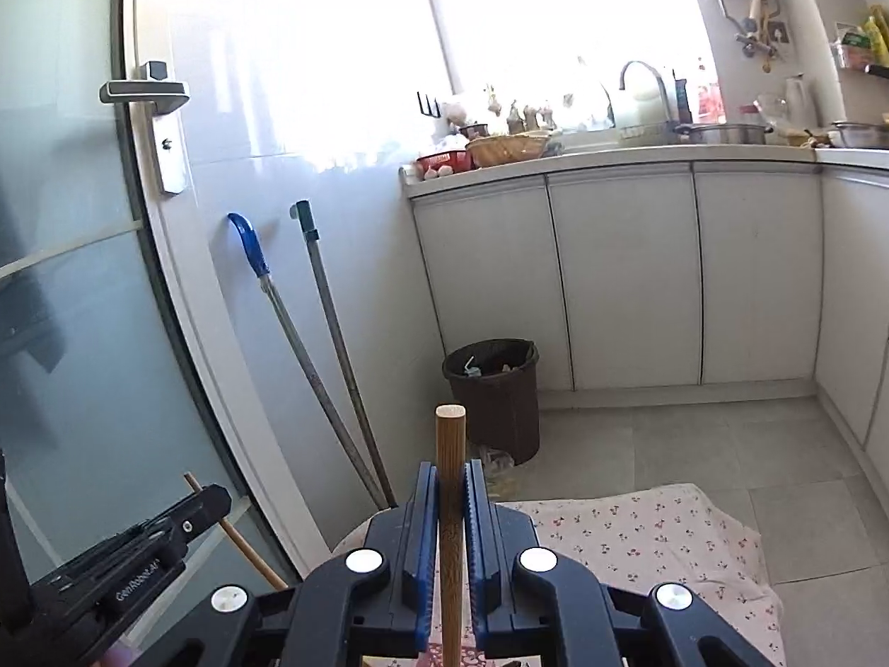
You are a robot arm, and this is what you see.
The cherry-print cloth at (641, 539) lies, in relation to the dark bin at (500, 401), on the right side of it in the image.
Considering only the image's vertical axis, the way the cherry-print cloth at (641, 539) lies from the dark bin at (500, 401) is down.
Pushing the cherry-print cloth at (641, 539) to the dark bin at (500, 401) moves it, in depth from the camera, farther
